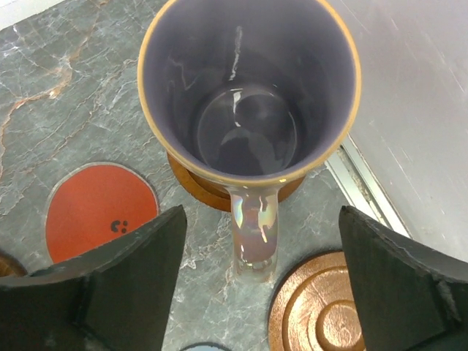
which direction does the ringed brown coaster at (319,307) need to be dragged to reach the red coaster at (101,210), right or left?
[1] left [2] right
[1]
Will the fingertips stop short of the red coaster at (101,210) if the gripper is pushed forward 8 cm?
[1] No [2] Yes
[1]
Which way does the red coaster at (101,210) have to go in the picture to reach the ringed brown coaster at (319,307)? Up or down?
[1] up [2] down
[2]
